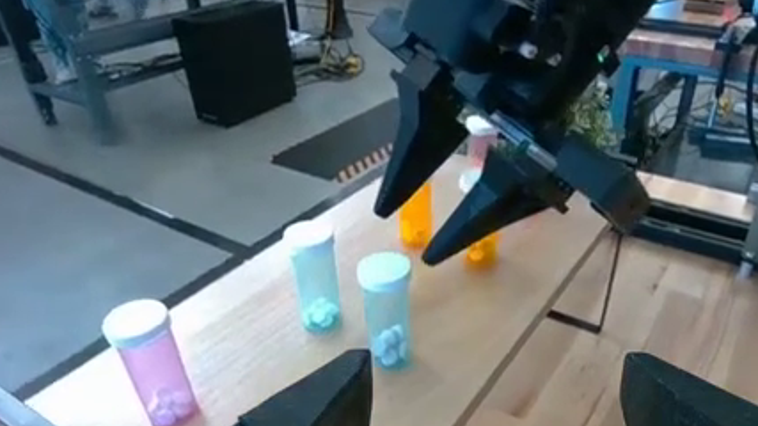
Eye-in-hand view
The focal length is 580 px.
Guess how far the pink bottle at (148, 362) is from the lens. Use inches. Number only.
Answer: 10
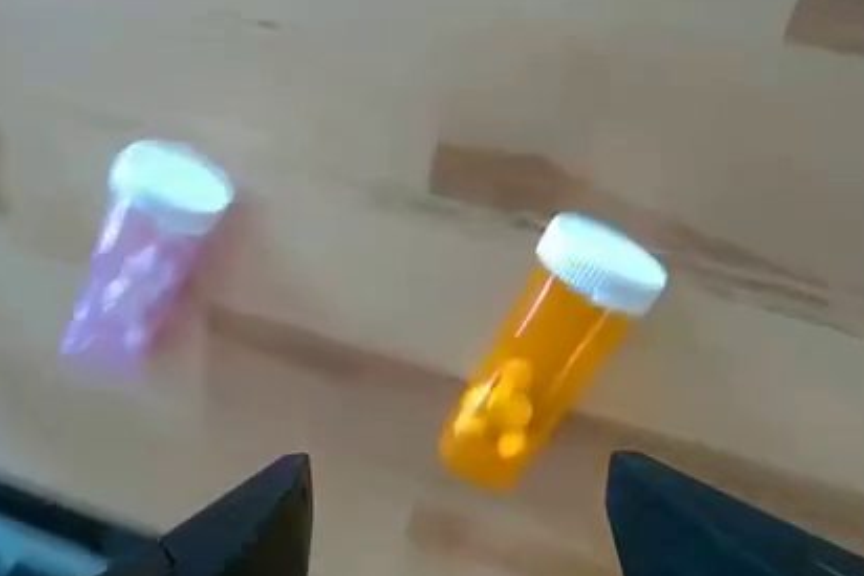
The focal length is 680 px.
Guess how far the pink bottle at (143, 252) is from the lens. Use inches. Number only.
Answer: 7
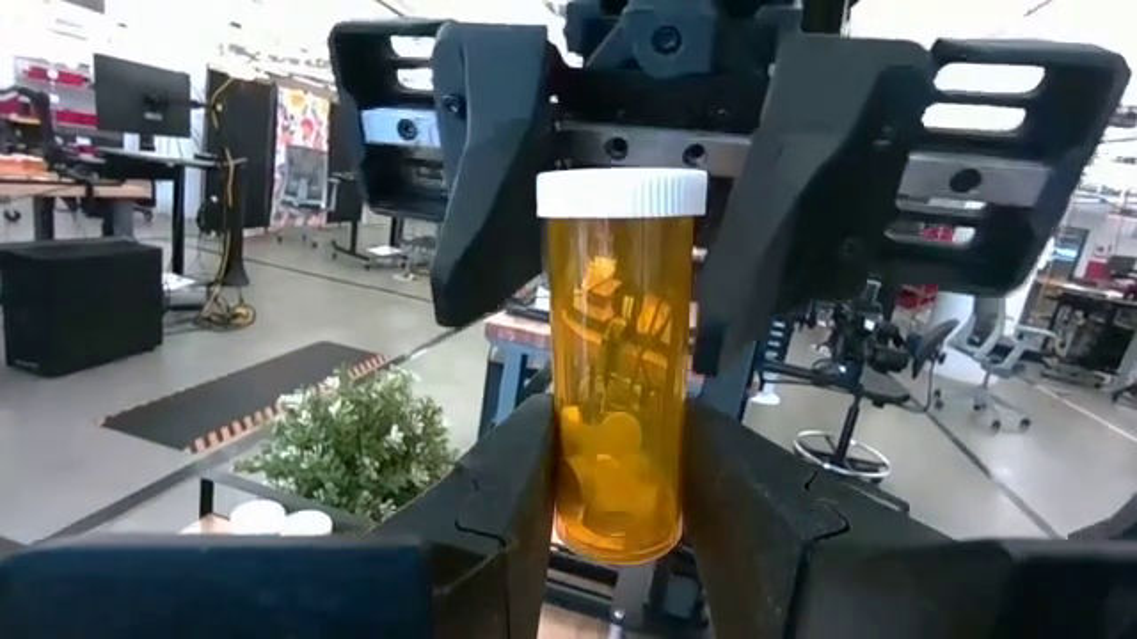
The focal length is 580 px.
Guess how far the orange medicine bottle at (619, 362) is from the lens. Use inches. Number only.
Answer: 3
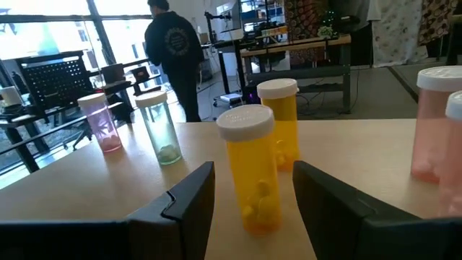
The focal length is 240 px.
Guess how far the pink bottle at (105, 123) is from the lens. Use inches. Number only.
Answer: 10
